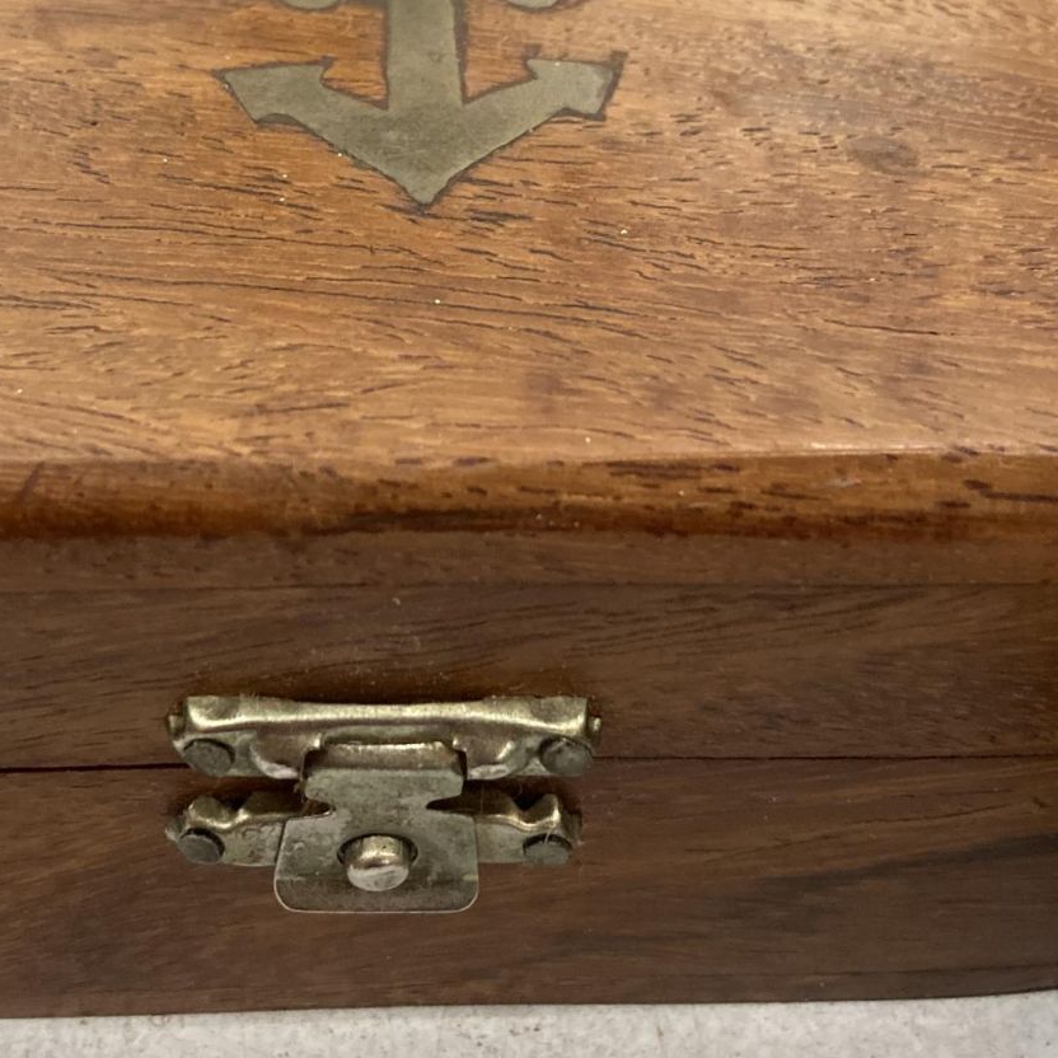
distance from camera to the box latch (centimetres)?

19.4cm

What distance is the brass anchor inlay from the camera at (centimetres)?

20.8cm

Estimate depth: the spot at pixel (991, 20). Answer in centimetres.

21.0cm

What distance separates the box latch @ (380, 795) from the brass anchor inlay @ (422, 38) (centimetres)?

5.4cm

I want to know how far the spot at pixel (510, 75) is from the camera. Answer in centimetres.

20.5cm

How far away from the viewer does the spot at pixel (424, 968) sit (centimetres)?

21.6cm

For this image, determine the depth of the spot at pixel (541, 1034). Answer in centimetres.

21.9cm

